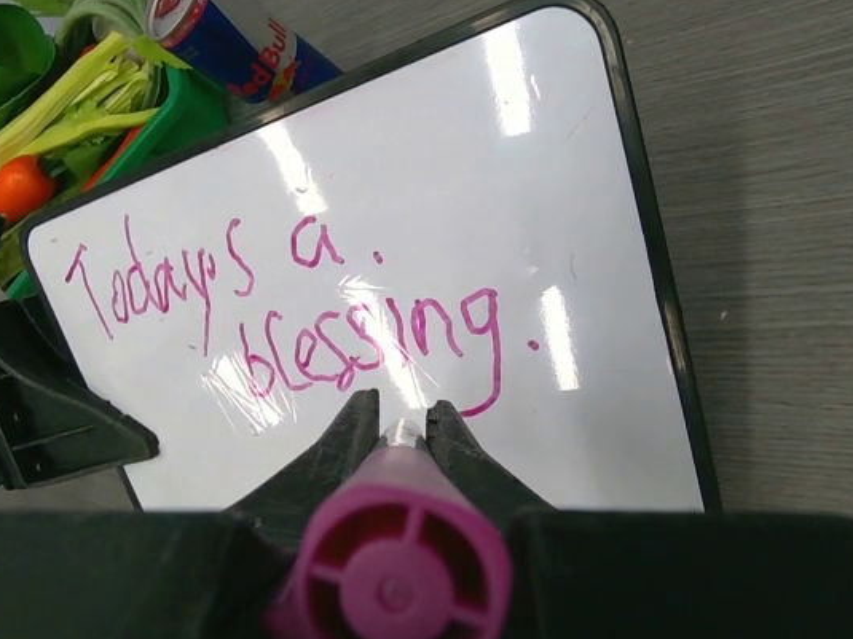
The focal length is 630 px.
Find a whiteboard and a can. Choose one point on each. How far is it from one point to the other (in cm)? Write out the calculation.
Whiteboard: at (428, 239), depth ≈ 22.4 cm
Can: at (211, 24), depth ≈ 33.0 cm
Gap in the image plane ≈ 17.3 cm
Depth gap = 33.0 - 22.4 = 10.6 cm
Total distance = √(gap in the image plane² + depth gap²) = √(17.3² + 10.6²) = 20.3 cm
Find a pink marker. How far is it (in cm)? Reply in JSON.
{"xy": [391, 603], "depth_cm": 5.2}
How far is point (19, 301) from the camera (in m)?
0.345
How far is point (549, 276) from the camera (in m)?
0.210
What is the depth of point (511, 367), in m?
0.226
